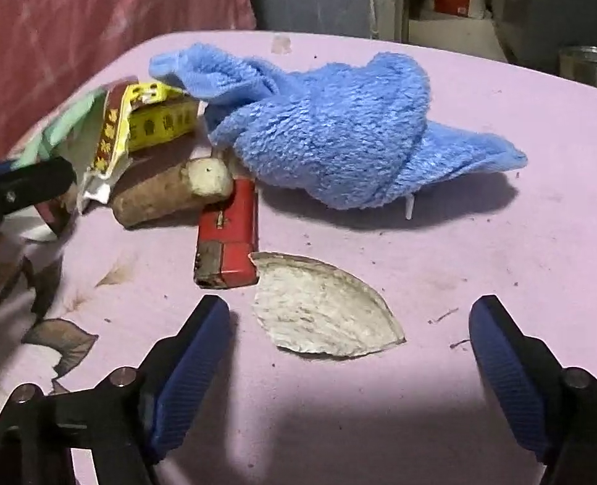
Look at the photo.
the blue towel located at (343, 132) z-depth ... 4.5 in.
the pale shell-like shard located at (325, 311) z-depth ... 4.9 in.
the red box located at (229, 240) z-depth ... 5.5 in.
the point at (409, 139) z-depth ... 4.4 in.
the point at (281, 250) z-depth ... 5.6 in.
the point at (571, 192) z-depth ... 5.3 in.
